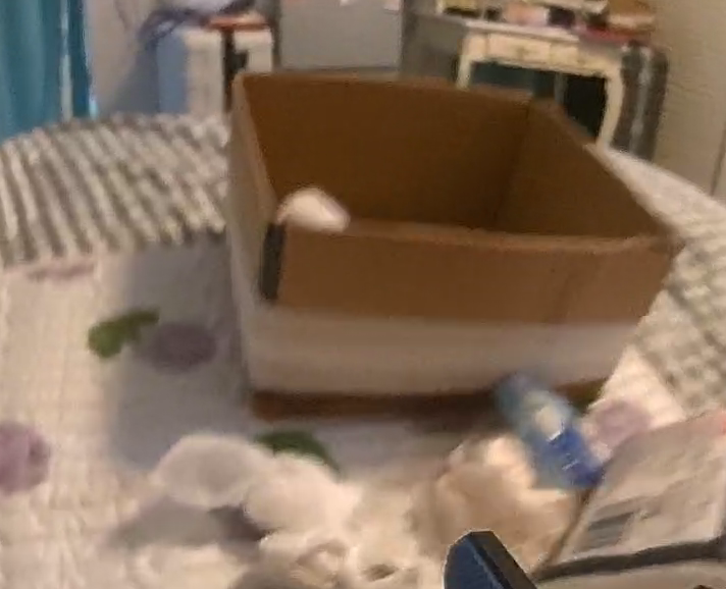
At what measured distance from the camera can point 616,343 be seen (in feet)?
1.06

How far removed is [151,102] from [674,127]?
83.10 inches

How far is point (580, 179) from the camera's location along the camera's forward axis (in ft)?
1.26

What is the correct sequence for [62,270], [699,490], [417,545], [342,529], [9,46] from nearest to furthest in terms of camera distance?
[699,490], [342,529], [417,545], [62,270], [9,46]

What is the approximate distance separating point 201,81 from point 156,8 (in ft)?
1.50

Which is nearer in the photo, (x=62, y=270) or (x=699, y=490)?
(x=699, y=490)

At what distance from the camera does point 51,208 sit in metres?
0.42

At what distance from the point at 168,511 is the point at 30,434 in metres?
0.08

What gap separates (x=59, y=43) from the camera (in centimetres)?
179.5

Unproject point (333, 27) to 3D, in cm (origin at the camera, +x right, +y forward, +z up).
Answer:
(-5.0, 175.6, 79.2)

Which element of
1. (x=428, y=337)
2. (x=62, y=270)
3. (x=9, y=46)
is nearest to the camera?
(x=428, y=337)

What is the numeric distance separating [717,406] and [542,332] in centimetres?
17.6

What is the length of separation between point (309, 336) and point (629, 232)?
199mm

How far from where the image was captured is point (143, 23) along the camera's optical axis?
1.85 meters

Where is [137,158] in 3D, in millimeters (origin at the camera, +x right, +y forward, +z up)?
(-182, 492, 117)

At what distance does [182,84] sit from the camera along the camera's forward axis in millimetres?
1679

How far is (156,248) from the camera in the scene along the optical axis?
15.50 inches

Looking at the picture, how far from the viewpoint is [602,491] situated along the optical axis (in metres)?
0.23

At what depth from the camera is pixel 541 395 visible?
299mm

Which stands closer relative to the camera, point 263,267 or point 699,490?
point 699,490

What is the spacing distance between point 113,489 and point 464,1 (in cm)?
212.4

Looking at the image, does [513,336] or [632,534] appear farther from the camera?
[513,336]

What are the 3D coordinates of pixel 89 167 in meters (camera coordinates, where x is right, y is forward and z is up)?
(-0.217, 0.472, 0.108)
